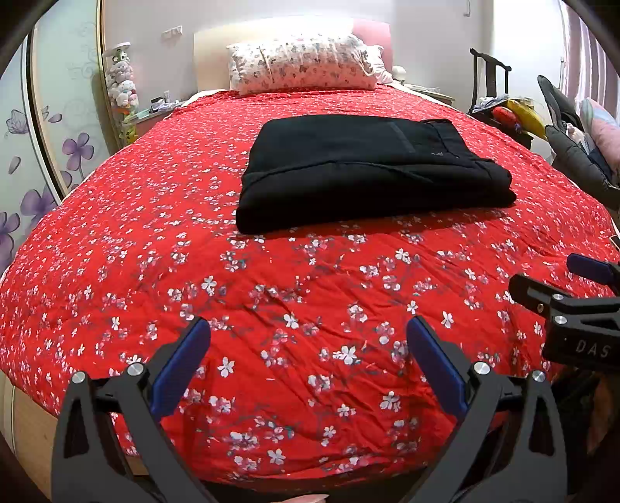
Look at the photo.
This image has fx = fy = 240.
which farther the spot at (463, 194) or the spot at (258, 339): the spot at (463, 194)
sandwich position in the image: not in the image
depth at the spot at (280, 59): 814 millimetres
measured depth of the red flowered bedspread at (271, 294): 136 millimetres
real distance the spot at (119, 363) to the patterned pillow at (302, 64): 1181 millimetres
